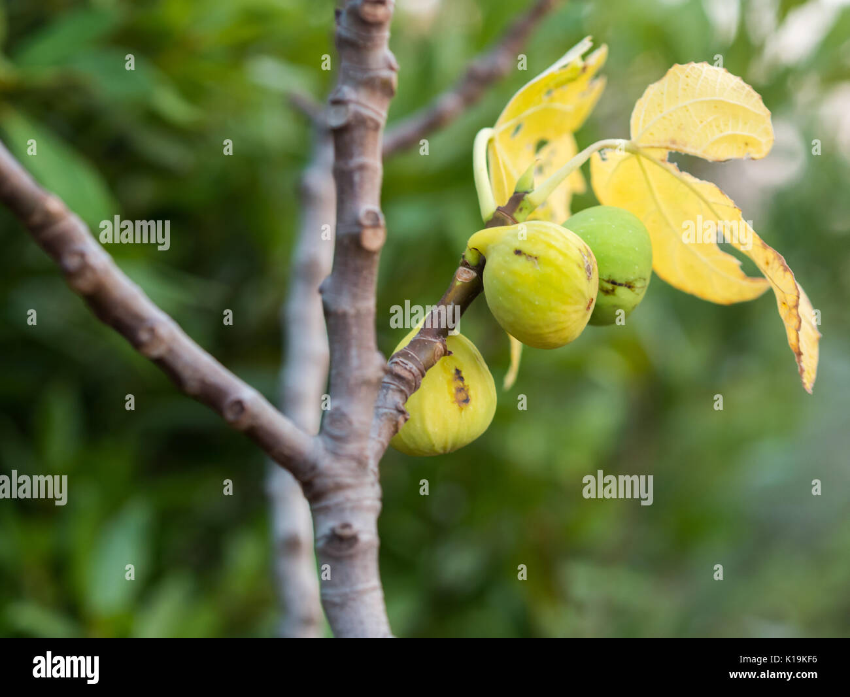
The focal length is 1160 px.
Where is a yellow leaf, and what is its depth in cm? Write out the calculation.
Location: (694, 245)
Edges: (604, 152), (816, 343)
Span in pixels = √((816 - 604)² + (343 - 152)²) = 285 px
Physical span ≈ 10.5 cm
Distance = focal length · physical span / span in pixels = 1160 · 10.5 / 285 = 42.7 cm
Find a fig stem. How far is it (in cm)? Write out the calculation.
Location: (563, 175)
Edges: (514, 214), (620, 138)
Span in pixels = √((620 - 514)² + (214 - 138)²) = 130 px
Physical span ≈ 4.4 cm
Distance = focal length · physical span / span in pixels = 1160 · 4.4 / 130 = 39.3 cm
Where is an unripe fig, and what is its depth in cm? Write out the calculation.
Location: (537, 281)
Edges: (495, 229), (580, 332)
Span in pixels = √((580 - 495)² + (332 - 229)²) = 134 px
Physical span ≈ 4.4 cm
Distance = focal length · physical span / span in pixels = 1160 · 4.4 / 134 = 38.1 cm
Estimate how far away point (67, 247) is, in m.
0.371
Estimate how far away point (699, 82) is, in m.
0.392
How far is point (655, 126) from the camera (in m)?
0.401
